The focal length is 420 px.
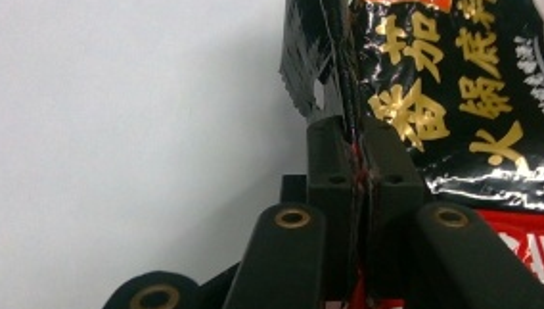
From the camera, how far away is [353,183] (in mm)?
81

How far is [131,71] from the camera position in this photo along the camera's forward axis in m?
0.195

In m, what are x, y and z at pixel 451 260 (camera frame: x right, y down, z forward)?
(0.027, 0.016, 0.061)

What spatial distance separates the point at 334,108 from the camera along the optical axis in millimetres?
107

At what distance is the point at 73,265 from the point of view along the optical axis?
151mm

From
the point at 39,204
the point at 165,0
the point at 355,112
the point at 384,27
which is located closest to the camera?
the point at 355,112

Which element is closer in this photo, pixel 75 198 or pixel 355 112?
pixel 355 112

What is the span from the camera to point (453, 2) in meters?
0.131

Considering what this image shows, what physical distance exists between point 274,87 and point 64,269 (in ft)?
0.352

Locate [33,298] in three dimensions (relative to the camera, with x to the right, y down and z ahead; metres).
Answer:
(-0.079, 0.047, 0.146)

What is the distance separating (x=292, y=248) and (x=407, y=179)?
27 mm

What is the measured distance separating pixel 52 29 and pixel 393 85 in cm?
17.8

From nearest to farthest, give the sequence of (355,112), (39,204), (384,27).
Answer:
1. (355,112)
2. (384,27)
3. (39,204)

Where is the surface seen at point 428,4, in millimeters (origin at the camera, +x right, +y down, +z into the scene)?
(50, -48, 127)

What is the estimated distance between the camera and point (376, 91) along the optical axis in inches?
4.31

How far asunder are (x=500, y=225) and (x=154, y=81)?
6.05 inches

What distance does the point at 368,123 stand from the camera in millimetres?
99

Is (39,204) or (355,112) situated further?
(39,204)

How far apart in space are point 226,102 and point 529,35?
12.0 centimetres

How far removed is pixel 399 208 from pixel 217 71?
0.445ft

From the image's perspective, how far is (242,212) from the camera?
15.9cm

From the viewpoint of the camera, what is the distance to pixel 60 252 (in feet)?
0.505

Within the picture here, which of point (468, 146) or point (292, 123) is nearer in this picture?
point (468, 146)
